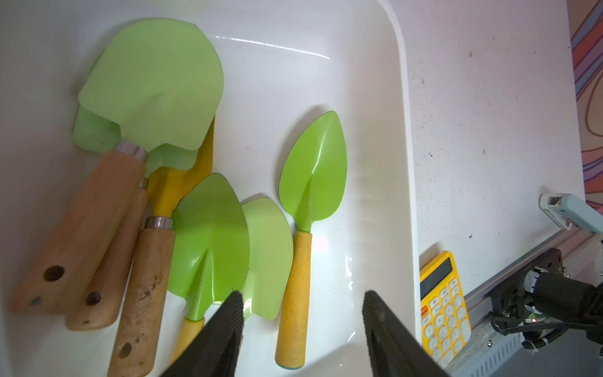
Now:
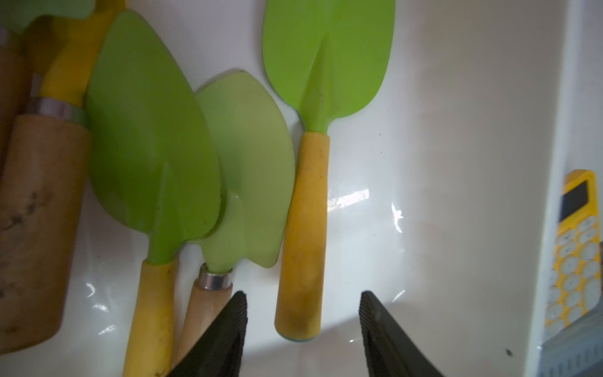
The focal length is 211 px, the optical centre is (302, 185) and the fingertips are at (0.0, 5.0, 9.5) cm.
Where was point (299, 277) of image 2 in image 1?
[294, 324]
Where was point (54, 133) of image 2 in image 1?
[165, 238]
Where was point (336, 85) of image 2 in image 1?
[316, 204]
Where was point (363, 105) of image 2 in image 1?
[330, 214]
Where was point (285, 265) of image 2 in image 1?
[284, 317]
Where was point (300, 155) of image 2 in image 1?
[295, 245]
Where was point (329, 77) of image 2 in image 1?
[313, 200]
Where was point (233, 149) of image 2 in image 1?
[256, 242]
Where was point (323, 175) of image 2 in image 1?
[309, 258]
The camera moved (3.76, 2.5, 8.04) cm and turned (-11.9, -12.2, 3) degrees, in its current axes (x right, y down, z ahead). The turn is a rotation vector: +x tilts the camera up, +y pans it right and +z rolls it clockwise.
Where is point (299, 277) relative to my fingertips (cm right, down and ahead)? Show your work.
In image 1: (294, 324)
Lens distortion: small
Without the rotation = (294, 324) rotated by (11.9, 12.2, -3) degrees = (344, 269)
Shift in x = 344 - 299 = 45 px
Pixels from centre = 344 - 302 = 42 px
Depth = (focal length * move right - pixels from centre * move ahead) / shift = (211 * 3.76 - 42 * 8.04) / 45 = (793.36 - 337.68) / 45 = 455.68 / 45 = 10.1 cm
Right of the camera: about -0.2 cm
Down from the camera: about 4.1 cm
Offset = (right, down, depth) - fingertips = (-0.2, 4.1, 10.1) - (0.0, 5.0, 9.5) = (-0.2, -0.9, 0.6) cm
Between the fingers? maybe
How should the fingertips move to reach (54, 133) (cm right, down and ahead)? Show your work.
In image 1: (165, 238)
Lens distortion: small
Without the rotation = (165, 238) rotated by (11.9, 12.2, -3) degrees = (226, 195)
Shift in x = 226 - 54 = 172 px
Pixels from centre = 226 - 302 = -76 px
Depth = (focal length * move right - pixels from centre * move ahead) / shift = (211 * 3.76 - (-76) * 8.04) / 172 = (793.36 - (-611.04)) / 172 = 1404.4 / 172 = 8.2 cm
Right of the camera = (x - centre x) * depth / focal length = (54 - 302) * 8.2 / 211 = -9.6 cm
Down from the camera = (y - centre y) * depth / focal length = (133 - 185) * 8.2 / 211 = -2.0 cm
Offset = (right, down, depth) - fingertips = (-9.6, -2.0, 8.2) - (0.0, 5.0, 9.5) = (-9.6, -7.0, -1.3) cm
Between the fingers? no
